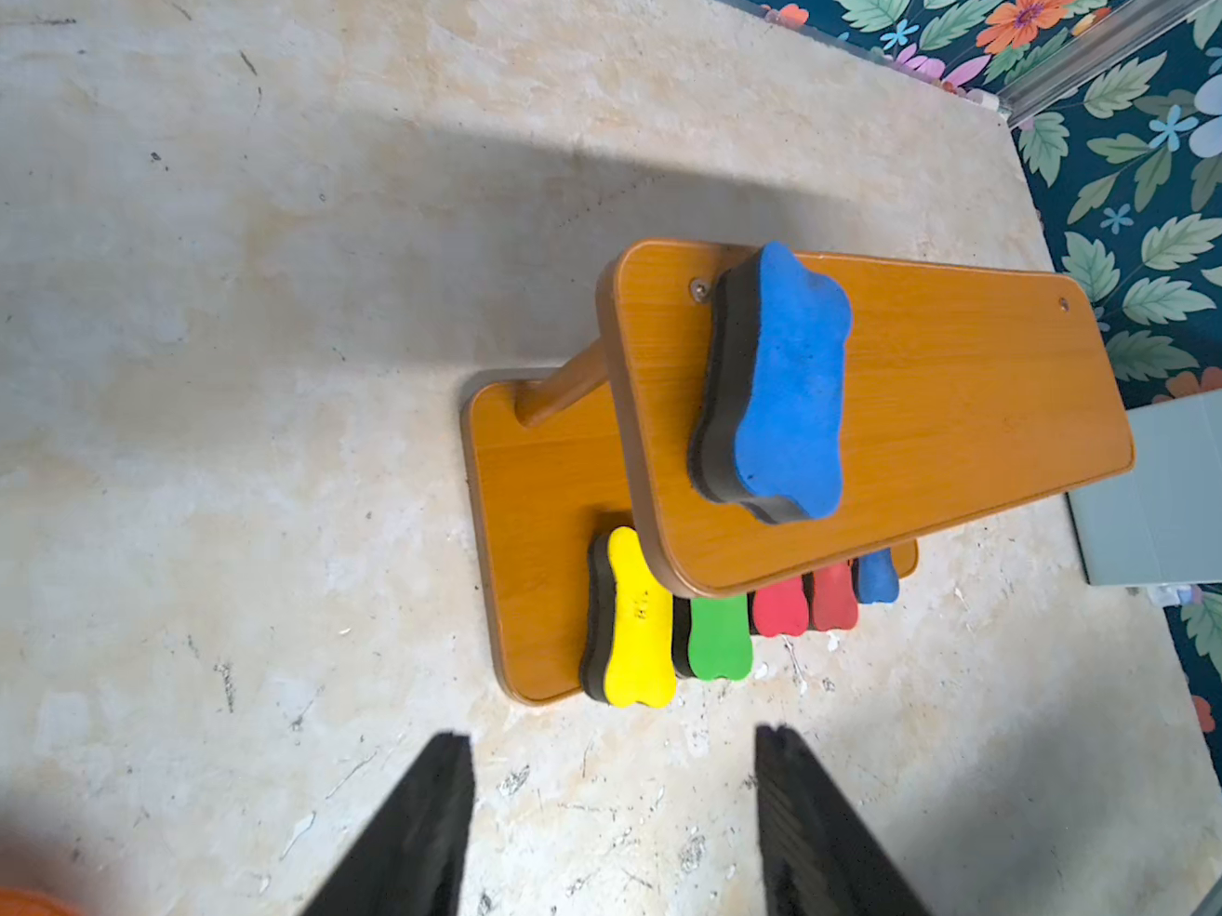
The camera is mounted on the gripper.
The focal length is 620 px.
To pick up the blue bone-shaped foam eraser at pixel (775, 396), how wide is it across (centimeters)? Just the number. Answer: 3.9
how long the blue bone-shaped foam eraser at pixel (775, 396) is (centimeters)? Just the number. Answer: 7.4
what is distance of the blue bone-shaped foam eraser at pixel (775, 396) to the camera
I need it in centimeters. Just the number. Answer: 16.6
